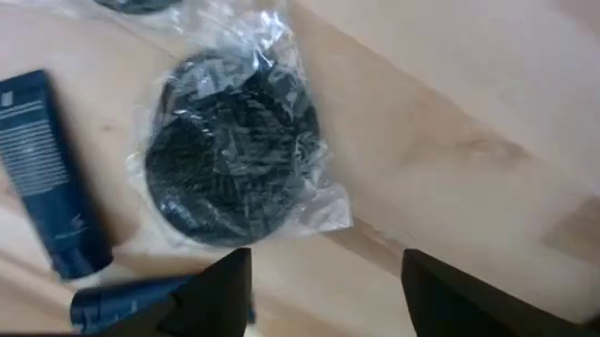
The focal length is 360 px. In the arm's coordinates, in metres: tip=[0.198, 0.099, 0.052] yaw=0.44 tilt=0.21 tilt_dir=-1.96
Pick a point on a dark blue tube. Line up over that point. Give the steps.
Dark blue tube: pixel (16, 104)
Where the gripper would land: (339, 171)
Gap right in the image ~ -0.151 m
Gap up in the image ~ 0.028 m
Image right, in the arm's axes = (cos(yaw), sin(yaw)) = (cos(0.44), sin(0.44)) = (0.905, 0.426)
Image up, in the arm's axes = (-sin(yaw), cos(yaw)) = (-0.426, 0.905)
Move = gap right * image right + gap up * image up = -0.151 * (0.905, 0.426) + 0.028 * (-0.426, 0.905) = (-0.149, -0.039) m
Goal = tip + move = (0.198, 0.099) + (-0.149, -0.039) = (0.049, 0.060) m
Distance to move = sqrt((-0.149)**2 + (-0.039)**2) = 0.154 m
Lined up before moving (within 0.02 m)? 0.154 >= 0.02, so no
